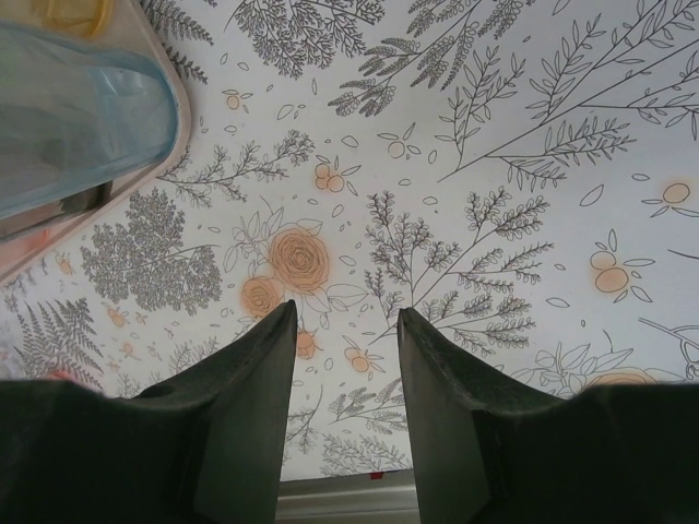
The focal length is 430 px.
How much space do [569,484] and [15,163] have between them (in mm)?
212

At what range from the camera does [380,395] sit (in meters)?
0.258

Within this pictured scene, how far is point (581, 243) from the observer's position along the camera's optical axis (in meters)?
0.188

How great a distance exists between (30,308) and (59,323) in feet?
0.119

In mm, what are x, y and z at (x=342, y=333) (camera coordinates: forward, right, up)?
(254, -5, -43)

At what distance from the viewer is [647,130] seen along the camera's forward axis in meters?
0.165

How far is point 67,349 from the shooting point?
37.3 centimetres

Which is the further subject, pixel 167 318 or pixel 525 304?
pixel 167 318

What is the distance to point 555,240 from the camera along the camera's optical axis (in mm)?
192

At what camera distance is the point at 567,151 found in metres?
0.178

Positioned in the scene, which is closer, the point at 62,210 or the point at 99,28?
the point at 99,28

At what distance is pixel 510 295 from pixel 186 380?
0.166 metres

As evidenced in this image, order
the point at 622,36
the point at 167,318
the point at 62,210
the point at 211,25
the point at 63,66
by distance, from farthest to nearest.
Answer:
the point at 167,318
the point at 62,210
the point at 211,25
the point at 63,66
the point at 622,36

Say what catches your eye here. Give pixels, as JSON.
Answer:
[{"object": "blue glass", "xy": [75, 119]}]

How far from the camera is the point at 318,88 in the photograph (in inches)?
8.25

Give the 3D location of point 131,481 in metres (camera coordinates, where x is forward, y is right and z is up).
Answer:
(0.045, -0.023, -0.023)

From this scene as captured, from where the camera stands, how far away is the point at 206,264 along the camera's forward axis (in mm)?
276

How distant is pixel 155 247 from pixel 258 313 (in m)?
0.086
